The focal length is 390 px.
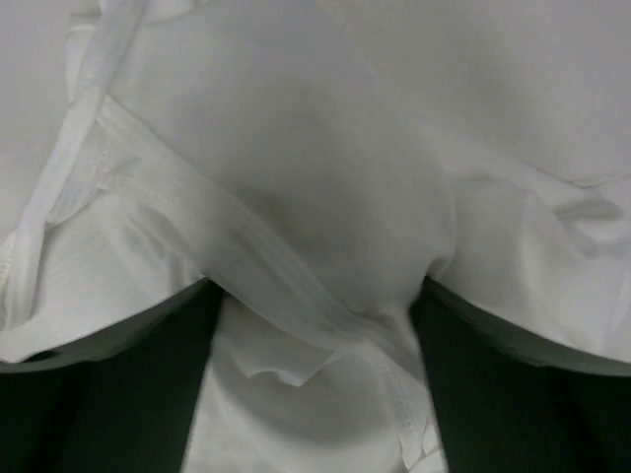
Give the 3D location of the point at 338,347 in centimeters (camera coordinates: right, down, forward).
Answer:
(0.9, 4.2, 15.4)

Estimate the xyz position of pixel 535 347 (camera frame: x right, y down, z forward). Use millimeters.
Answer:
(46, 22, 80)

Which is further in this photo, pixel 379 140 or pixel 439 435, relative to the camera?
pixel 379 140

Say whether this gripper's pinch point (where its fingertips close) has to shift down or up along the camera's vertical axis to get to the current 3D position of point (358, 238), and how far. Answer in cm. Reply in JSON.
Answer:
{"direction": "up", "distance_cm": 1.9}

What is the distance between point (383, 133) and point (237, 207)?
0.206 ft

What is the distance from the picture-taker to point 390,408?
16.1 centimetres

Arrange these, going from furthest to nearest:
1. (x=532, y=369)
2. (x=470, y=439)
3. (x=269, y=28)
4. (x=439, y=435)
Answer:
(x=269, y=28) → (x=439, y=435) → (x=470, y=439) → (x=532, y=369)

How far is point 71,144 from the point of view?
5.57 inches

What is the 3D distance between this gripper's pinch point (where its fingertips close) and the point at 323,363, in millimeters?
33

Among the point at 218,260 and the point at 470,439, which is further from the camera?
the point at 218,260

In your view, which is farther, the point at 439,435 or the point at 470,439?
the point at 439,435

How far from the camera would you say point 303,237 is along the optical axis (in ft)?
0.498

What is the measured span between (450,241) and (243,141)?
90mm

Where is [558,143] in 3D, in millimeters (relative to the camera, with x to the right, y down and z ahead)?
(97, -39, 153)

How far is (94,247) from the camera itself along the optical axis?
0.495 ft

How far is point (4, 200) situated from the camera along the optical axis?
14.7 cm

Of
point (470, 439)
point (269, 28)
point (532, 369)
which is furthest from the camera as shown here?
point (269, 28)

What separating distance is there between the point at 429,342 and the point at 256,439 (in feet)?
0.290

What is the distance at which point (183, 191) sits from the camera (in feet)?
0.480

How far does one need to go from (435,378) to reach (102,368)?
9.3 centimetres

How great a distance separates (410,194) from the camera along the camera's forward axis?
150 mm

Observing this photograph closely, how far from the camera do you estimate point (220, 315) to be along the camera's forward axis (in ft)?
0.522

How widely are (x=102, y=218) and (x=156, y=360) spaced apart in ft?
0.262

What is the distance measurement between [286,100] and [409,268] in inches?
3.17

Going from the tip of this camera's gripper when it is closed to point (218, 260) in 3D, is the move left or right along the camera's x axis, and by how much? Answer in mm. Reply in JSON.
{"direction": "left", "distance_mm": 37}

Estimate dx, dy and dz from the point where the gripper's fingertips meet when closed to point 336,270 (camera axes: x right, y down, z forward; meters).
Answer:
(0.009, -0.006, 0.004)

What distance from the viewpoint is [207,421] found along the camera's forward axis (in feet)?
0.533
